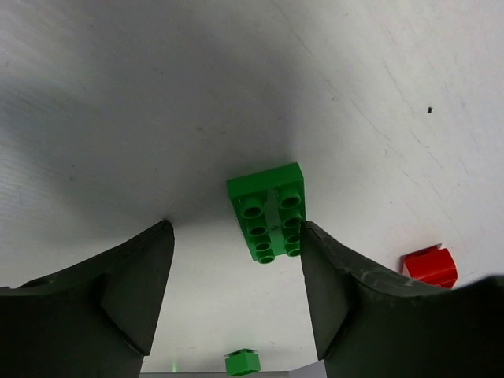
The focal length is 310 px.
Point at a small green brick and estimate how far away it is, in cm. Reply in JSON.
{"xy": [242, 362], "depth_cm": 37.0}
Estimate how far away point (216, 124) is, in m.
0.107
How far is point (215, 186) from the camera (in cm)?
13.2
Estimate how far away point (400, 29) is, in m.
0.092
